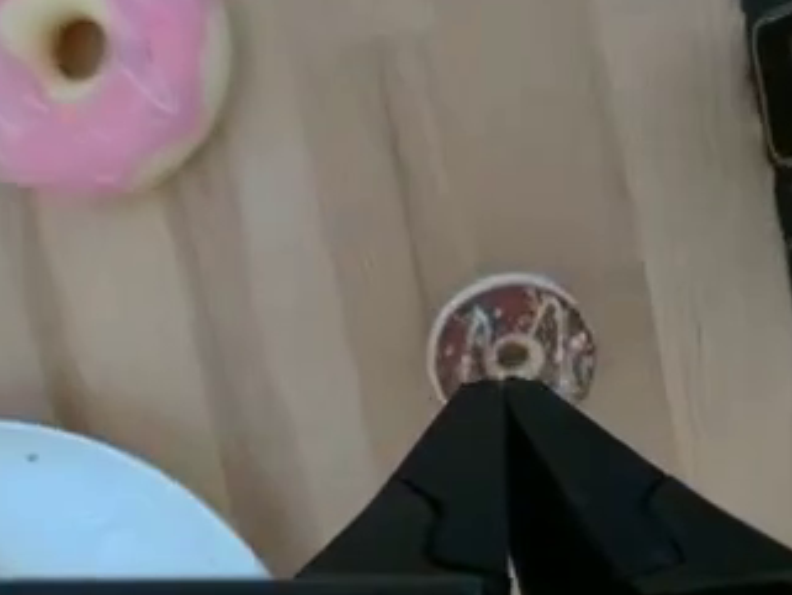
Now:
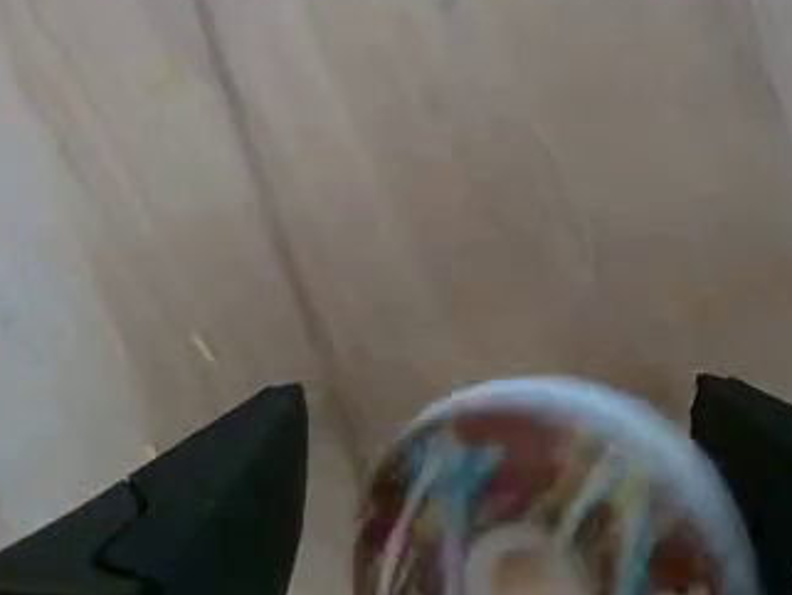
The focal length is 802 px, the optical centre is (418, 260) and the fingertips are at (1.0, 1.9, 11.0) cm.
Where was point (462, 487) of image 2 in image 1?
[488, 322]
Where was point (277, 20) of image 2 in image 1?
[425, 143]
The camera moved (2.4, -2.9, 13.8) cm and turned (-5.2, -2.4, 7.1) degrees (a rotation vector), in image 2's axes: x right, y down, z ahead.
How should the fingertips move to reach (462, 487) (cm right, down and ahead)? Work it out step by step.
In image 1: (488, 322)
Lens distortion: small
With the camera's turn undone = (488, 322) rotated by (5.2, 2.4, -7.1) degrees = (524, 238)
Disparity in y = 238 − 487 = -249 px
Pixels from centre = 238 − 260 = -22 px
Depth = (focal length × move down − pixels from centre × move ahead) ÷ disparity = (802 × (-2.9) − (-22) × 13.8) ÷ (-249) = (-2325.8 − (-303.6)) ÷ (-249) = -2022.2 ÷ (-249) = 8.1 cm
Right of the camera = (x − centre x) × depth ÷ focal length = (462 − 418) × 8.1 ÷ 802 = 0.4 cm
Down from the camera = (y − centre y) × depth ÷ focal length = (487 − 260) × 8.1 ÷ 802 = 2.3 cm
From the fingertips = (right, down, depth) − fingertips = (0.4, 2.3, 8.1) − (1.0, 1.9, 11.0) = (-0.6, 0.4, -2.9) cm
Between the fingers? maybe
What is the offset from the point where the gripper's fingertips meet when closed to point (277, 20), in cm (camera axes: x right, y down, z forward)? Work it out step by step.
In image 1: (425, 143)
Lens distortion: small
With the camera's turn undone = (425, 143) rotated by (5.2, 2.4, -7.1) degrees = (440, 65)
Disparity in x = 440 − 277 = 163 px
Pixels from centre = 440 − 418 = 22 px
Depth = (focal length × move right − pixels from centre × move ahead) ÷ disparity = (802 × 2.4 − 22 × 13.8) ÷ 163 = (1924.8 − 303.6) ÷ 163 = 1621.2 ÷ 163 = 9.9 cm
Right of the camera = (x − centre x) × depth ÷ focal length = (277 − 418) × 9.9 ÷ 802 = -1.7 cm
Down from the camera = (y − centre y) × depth ÷ focal length = (20 − 260) × 9.9 ÷ 802 = -3.0 cm
From the fingertips = (right, down, depth) − fingertips = (-1.7, -3.0, 9.9) − (1.0, 1.9, 11.0) = (-2.7, -4.9, -1.1) cm
Between the fingers? no
